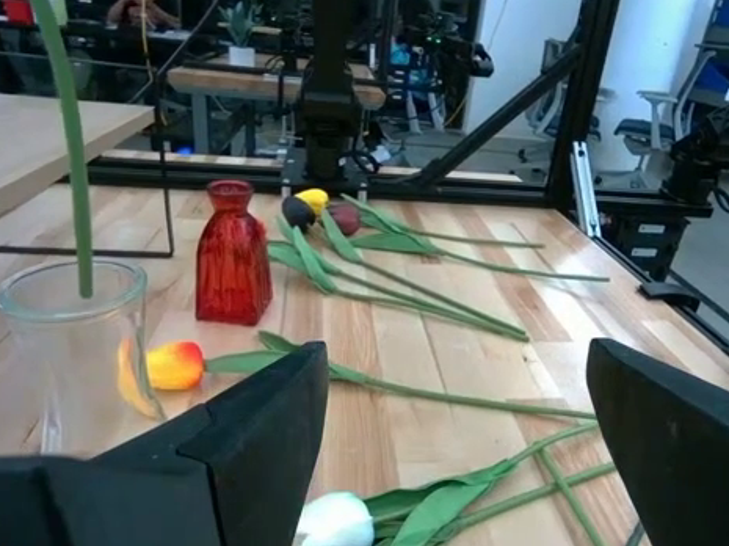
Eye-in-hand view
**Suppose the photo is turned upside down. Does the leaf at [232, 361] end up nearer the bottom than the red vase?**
no

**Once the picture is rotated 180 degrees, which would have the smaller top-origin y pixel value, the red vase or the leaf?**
the leaf

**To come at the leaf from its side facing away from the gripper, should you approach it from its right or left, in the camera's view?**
left

